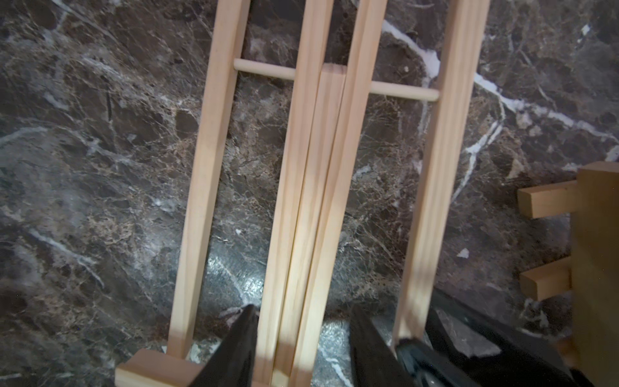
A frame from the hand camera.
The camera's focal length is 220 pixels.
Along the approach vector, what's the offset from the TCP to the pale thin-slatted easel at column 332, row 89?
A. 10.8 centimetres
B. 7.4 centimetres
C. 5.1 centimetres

B

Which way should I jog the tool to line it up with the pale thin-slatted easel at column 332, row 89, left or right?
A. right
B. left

A

